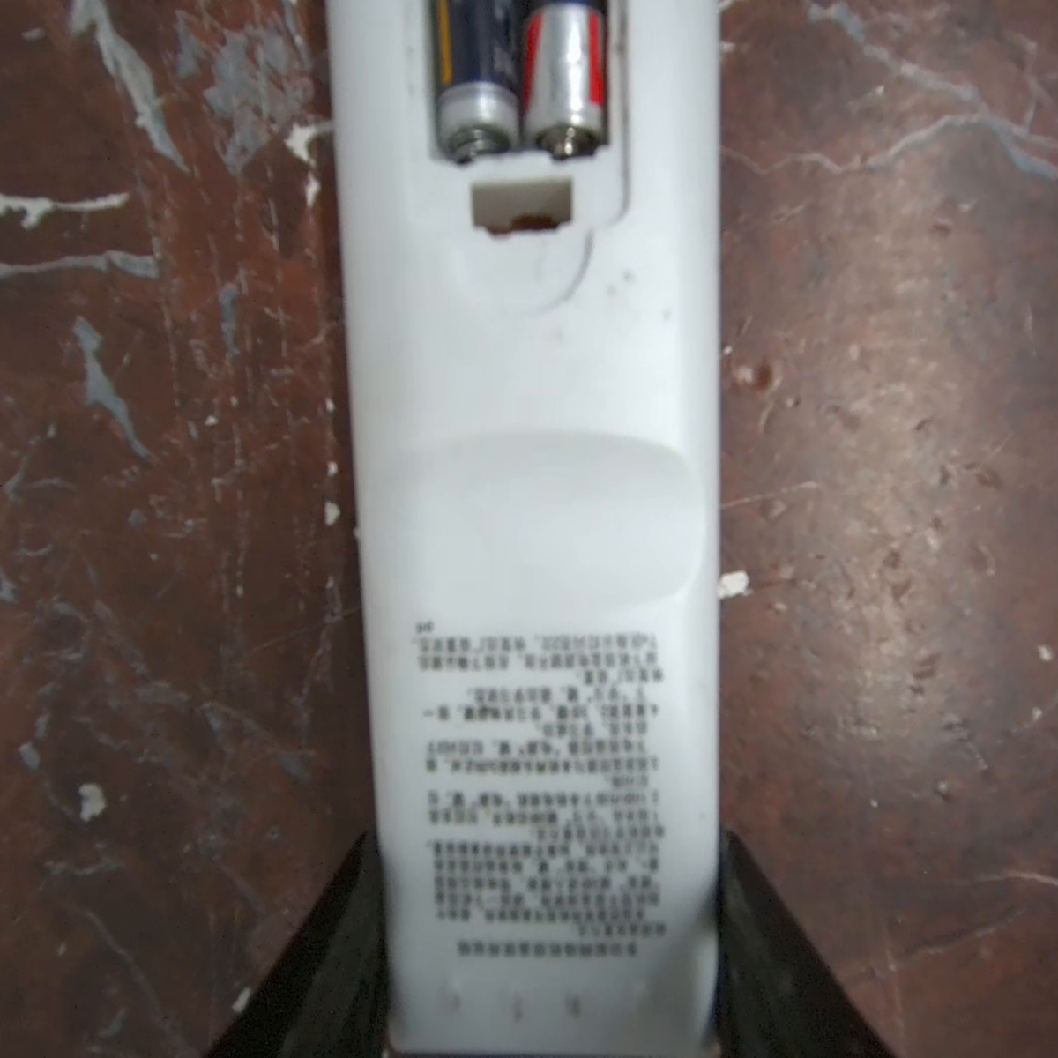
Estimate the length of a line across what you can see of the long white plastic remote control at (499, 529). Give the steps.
Physical span ≈ 4.5 cm
Edge pixels: (358, 529), (718, 529)
Span in pixels = 718 - 358 = 360 px
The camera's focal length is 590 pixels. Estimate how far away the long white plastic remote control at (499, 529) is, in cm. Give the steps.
Depth = focal length · physical span / span in pixels = 590 · 4.5 / 360 = 7.4 cm
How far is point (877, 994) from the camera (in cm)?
9.8
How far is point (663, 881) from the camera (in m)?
0.077
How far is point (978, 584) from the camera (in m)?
0.091
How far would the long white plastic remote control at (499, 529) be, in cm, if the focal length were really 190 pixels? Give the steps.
Depth = focal length · physical span / span in pixels = 190 · 4.5 / 360 = 2.4 cm
